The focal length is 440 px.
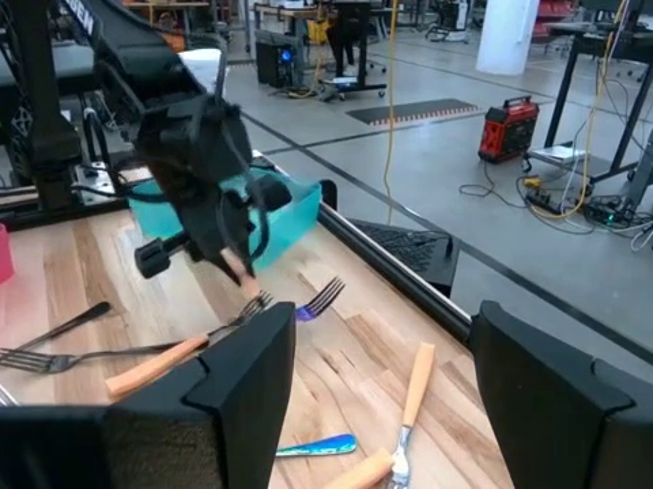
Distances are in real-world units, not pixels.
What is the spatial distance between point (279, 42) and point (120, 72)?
17.484 feet

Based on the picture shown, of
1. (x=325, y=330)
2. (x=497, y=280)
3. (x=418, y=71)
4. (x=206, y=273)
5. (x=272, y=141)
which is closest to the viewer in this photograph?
(x=325, y=330)

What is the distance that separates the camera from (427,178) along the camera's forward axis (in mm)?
3324

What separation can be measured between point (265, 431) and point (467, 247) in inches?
99.28

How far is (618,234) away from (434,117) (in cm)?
259.3

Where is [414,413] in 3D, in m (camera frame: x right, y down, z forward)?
(0.084, 0.161, 0.413)

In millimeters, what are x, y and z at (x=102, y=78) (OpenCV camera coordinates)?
(-214, -159, 426)

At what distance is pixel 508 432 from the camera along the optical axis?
84 millimetres

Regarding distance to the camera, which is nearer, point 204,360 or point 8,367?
point 204,360

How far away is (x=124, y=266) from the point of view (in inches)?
24.92

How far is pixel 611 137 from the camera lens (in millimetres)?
3774

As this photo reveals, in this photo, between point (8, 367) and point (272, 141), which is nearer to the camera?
point (8, 367)

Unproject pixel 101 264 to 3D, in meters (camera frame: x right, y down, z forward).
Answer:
(-0.322, 0.029, 0.639)

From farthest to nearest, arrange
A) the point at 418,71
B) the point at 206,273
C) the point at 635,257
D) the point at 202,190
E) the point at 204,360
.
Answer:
the point at 418,71
the point at 635,257
the point at 206,273
the point at 202,190
the point at 204,360

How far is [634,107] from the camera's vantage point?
293.0cm

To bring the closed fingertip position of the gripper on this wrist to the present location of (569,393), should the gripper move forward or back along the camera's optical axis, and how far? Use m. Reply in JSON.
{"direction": "back", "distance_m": 0.046}

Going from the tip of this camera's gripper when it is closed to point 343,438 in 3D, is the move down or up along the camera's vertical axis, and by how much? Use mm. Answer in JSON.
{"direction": "down", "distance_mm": 157}

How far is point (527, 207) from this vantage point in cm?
294.0

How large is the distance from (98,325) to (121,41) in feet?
1.04

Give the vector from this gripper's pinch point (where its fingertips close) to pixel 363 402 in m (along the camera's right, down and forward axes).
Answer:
(0.023, 0.138, 0.325)

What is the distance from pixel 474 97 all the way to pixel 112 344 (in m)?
5.46

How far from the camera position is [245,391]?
0.235 ft

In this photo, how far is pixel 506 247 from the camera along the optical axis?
247.4 centimetres

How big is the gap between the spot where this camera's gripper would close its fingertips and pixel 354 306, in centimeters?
46.1

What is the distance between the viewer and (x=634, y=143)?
348.6cm

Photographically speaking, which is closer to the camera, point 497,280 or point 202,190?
point 202,190

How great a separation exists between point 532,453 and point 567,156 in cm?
384.1
